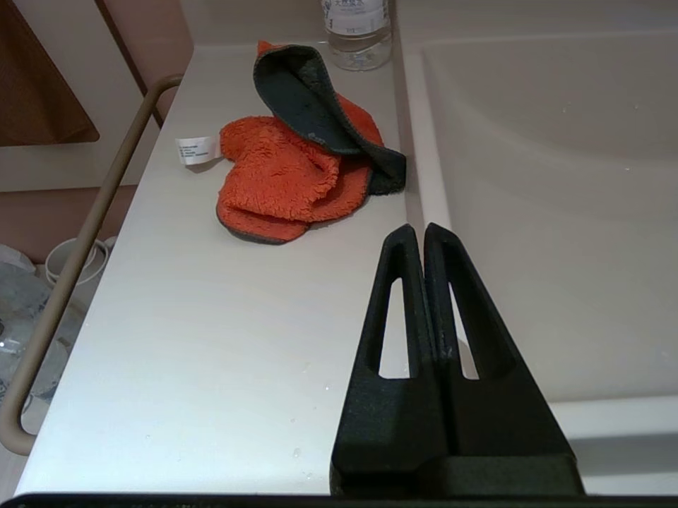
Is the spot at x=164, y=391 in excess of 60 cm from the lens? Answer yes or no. No.
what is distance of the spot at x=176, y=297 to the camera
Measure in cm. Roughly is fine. 32 cm.
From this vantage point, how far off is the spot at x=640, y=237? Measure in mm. 378 mm.
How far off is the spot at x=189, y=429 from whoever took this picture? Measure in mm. 262 mm.
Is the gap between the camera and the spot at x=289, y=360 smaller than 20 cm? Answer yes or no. No.
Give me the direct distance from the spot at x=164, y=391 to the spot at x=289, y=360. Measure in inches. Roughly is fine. 3 in.
